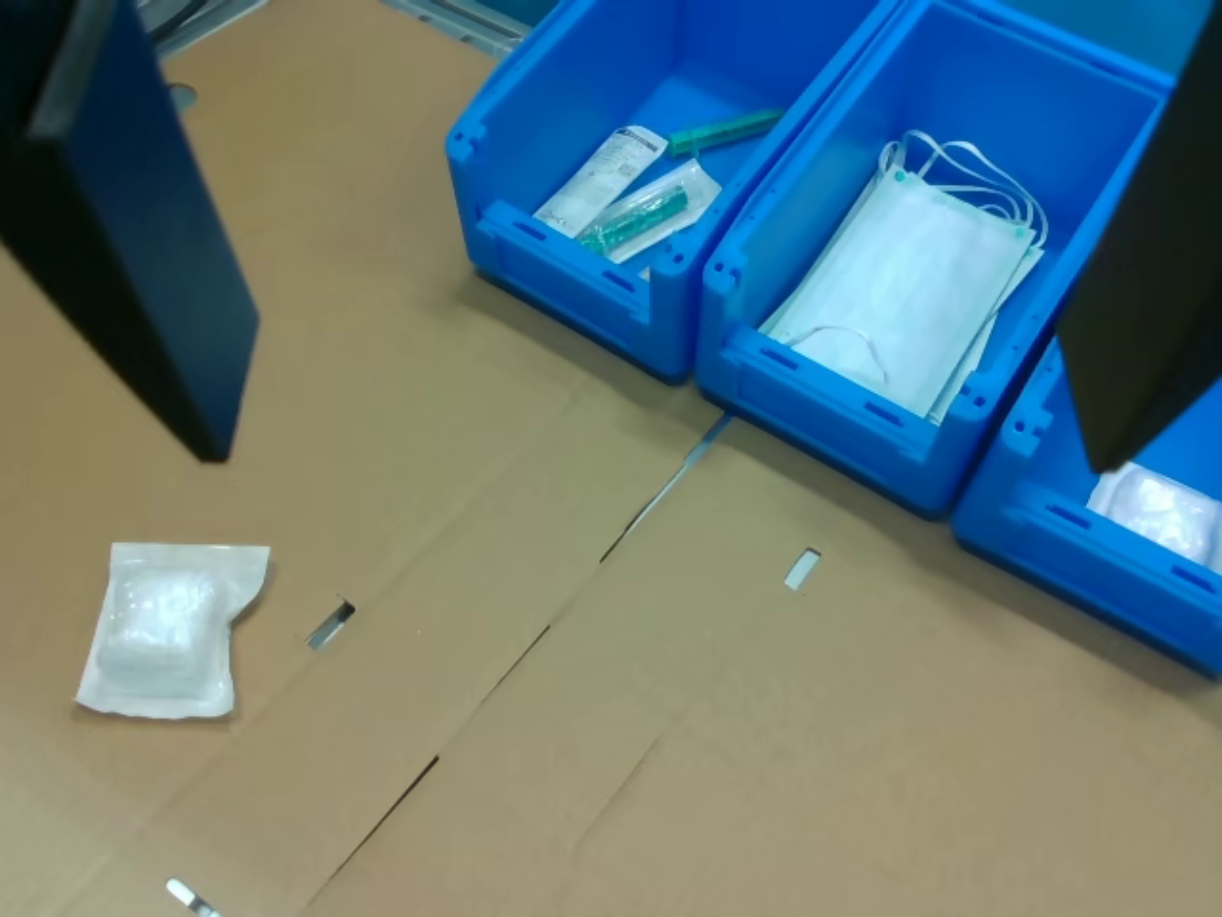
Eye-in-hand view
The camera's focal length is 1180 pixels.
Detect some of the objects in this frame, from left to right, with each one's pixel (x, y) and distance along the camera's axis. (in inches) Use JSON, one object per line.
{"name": "white gauze packet", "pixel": [161, 644], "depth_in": 19.7}
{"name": "blue plastic bin", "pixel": [592, 67], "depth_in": 27.1}
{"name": "green syringe", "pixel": [604, 237], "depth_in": 27.1}
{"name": "white gauze packet", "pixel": [627, 153], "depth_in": 28.5}
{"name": "green syringe", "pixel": [686, 142], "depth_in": 28.7}
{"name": "white face mask", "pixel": [904, 300], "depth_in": 26.3}
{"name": "blue plastic bin", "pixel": [1024, 509], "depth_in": 21.9}
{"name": "blue plastic bin", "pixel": [1070, 117], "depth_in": 25.5}
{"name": "white gauze packet", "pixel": [1159, 509], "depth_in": 23.8}

